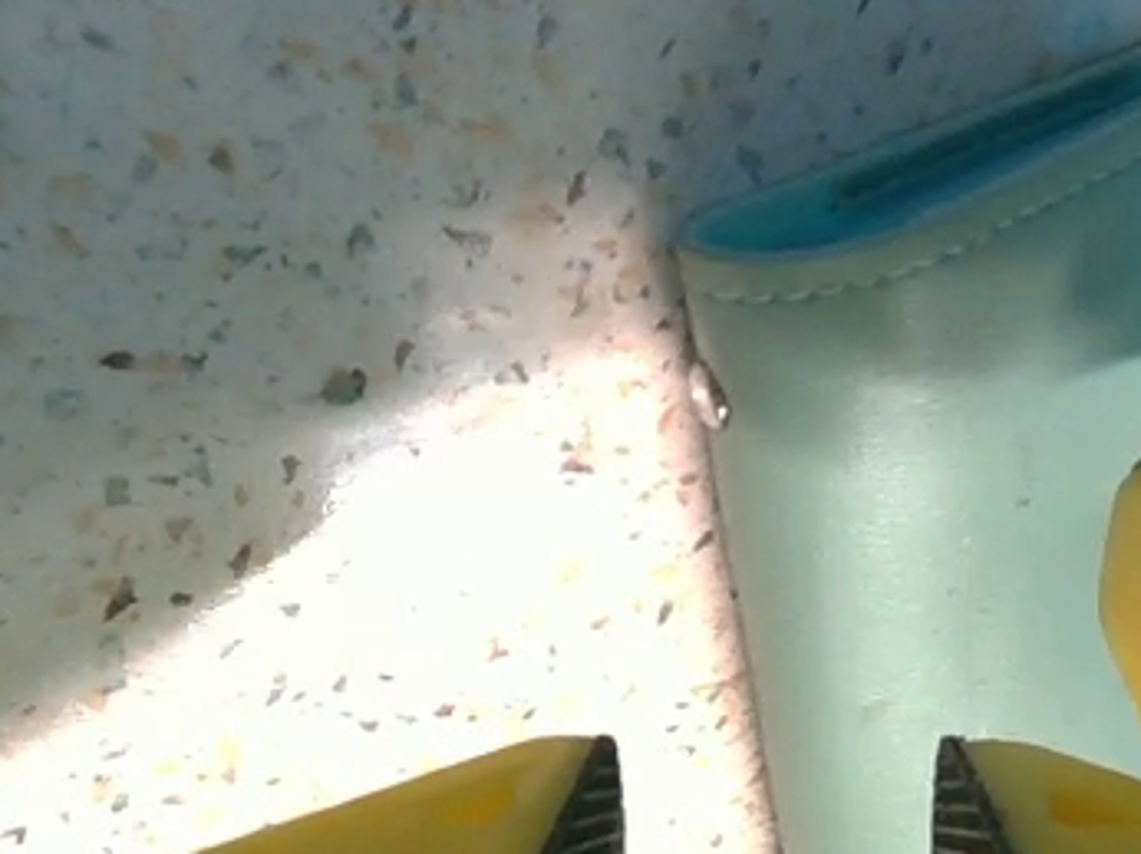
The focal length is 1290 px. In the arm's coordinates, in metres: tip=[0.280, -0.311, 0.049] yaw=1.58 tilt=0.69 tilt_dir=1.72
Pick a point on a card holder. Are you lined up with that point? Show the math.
Card holder: at (954, 324)
Where the gripper would land if it went straight down: (526, 578)
Error right in the image ~ 0.033 m
Error up in the image ~ 0.024 m
Image right, in the arm's axes = (cos(yaw), sin(yaw)) = (cos(1.58), sin(1.58)) = (-0.009, 1.000)
Image up, in the arm's axes = (-sin(yaw), cos(yaw)) = (-1.000, -0.009)
Move = error right * image right + error up * image up = 0.033 * (-0.009, 1.000) + 0.024 * (-1.000, -0.009) = (-0.024, 0.033) m
Target = tip + move = (0.280, -0.311) + (-0.024, 0.033) = (0.256, -0.278) m
Distance to move = sqrt((-0.024)**2 + 0.033**2) = 0.041 m
Lined up (within 0.02 m)? 0.041 >= 0.02, so no
